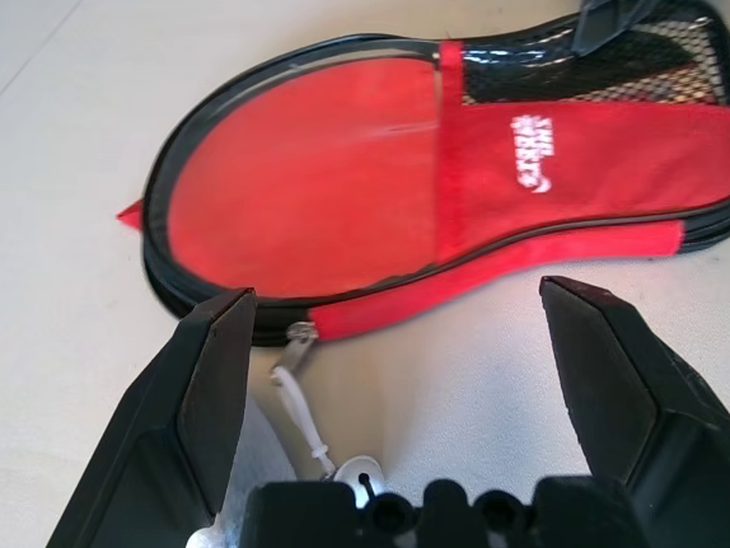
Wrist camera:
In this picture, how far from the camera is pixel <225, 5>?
346 millimeters
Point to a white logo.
<530, 151>
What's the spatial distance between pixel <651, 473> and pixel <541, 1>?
276 millimeters
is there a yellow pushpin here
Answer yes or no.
no
